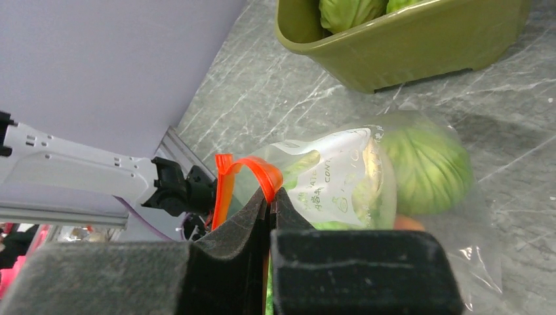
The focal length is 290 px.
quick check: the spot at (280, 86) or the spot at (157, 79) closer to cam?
spot at (280, 86)

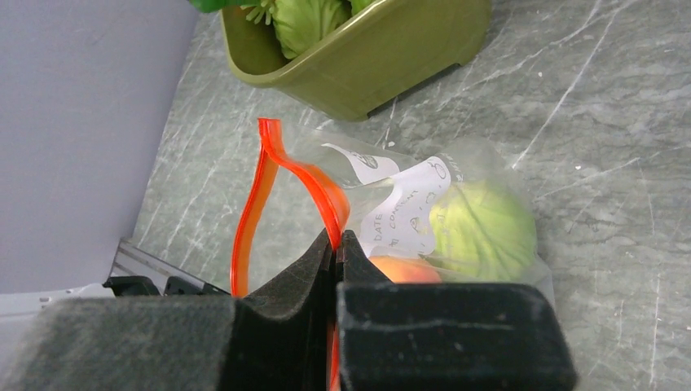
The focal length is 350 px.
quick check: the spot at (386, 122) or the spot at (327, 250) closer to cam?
spot at (327, 250)

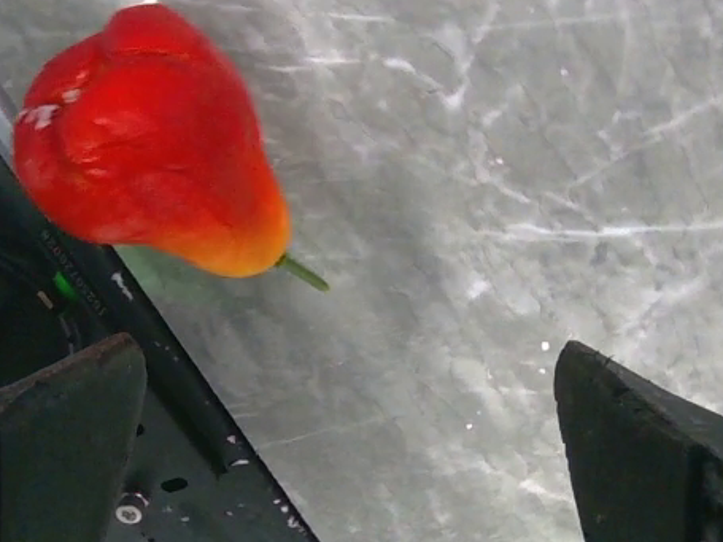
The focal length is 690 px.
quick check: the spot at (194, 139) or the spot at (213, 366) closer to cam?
spot at (194, 139)

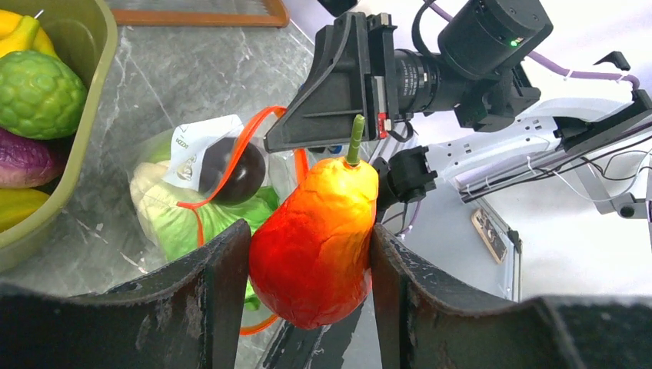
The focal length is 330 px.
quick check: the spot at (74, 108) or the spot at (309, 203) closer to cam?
spot at (309, 203)

